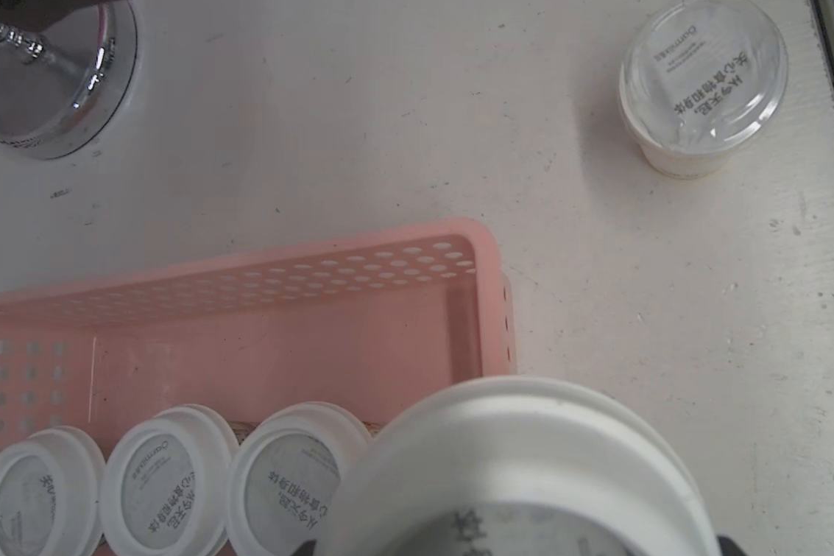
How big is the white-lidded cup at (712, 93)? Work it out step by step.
True size ≈ 6.8 cm
Edge pixels: (648, 21), (751, 137)
Apparent size = √((751 − 648)² + (137 − 21)²) = 155 px
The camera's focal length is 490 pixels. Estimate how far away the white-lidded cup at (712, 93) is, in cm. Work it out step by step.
Distance from the camera = focal length × true size ÷ apparent size = 490 × 6.8 ÷ 155 = 21.5 cm
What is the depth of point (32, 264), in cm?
38.8
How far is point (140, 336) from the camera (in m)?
0.35
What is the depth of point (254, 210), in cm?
34.0
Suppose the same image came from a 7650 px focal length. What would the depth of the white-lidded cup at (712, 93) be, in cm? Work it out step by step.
Distance from the camera = focal length × true size ÷ apparent size = 7650 × 6.8 ÷ 155 = 335.6 cm
